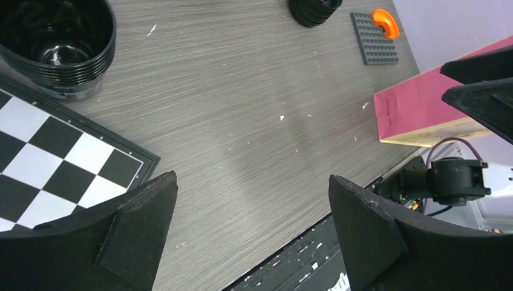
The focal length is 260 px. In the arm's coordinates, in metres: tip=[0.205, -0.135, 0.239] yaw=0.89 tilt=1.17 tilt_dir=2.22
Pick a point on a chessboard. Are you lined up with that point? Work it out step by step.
Chessboard: at (72, 166)
Spot straight below the gripper: (170, 196)
Offset right in the picture ≈ -0.110 m
Offset up in the picture ≈ 0.028 m
Picture right, in the arm's axes = (cos(yaw), sin(yaw)) = (cos(0.89), sin(0.89)) = (0.629, 0.777)
Picture up, in the arm's axes = (-sin(yaw), cos(yaw)) = (-0.777, 0.629)
Move = offset right × picture right + offset up × picture up = -0.110 × (0.629, 0.777) + 0.028 × (-0.777, 0.629) = (-0.091, -0.068) m
New position = tip + move = (0.205, -0.135) + (-0.091, -0.068) = (0.114, -0.203) m
Distance to move = √((-0.091)² + (-0.068)²) = 0.114 m
Lined up (within 0.02 m)? 0.114 ≥ 0.02, so no
